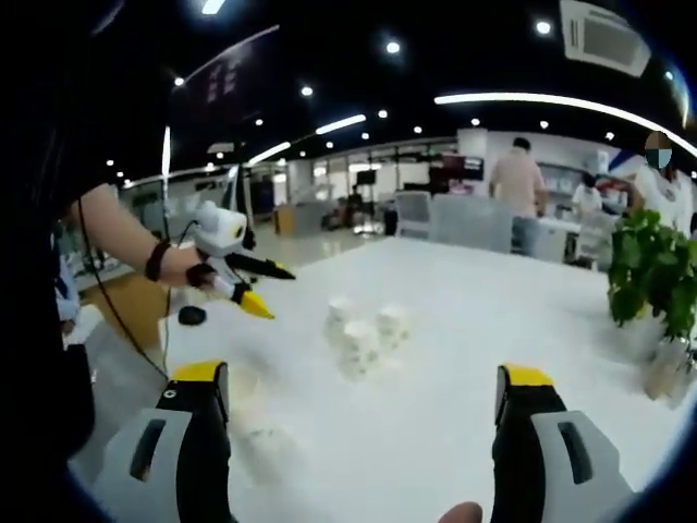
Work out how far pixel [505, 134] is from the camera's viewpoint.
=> 3.62 m
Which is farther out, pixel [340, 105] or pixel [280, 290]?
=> pixel [340, 105]
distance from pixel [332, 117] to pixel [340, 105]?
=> 0.57 m
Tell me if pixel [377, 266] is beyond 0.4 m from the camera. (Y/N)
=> Y
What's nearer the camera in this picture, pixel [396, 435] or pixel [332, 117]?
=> pixel [396, 435]
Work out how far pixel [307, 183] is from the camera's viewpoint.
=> 5.47 m
